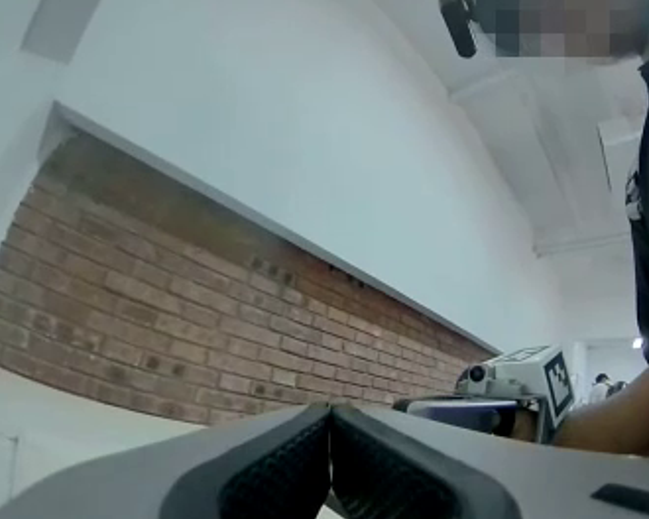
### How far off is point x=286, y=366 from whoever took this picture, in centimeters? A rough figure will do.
about 104cm

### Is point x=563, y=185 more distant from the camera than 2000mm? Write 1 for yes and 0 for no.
1

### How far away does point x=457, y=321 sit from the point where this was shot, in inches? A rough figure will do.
about 63in

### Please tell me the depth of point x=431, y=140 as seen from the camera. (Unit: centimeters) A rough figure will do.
about 170cm

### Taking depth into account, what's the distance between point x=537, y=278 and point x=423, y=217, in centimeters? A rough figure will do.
about 255cm

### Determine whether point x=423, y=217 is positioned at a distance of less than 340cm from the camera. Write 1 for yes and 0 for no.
1

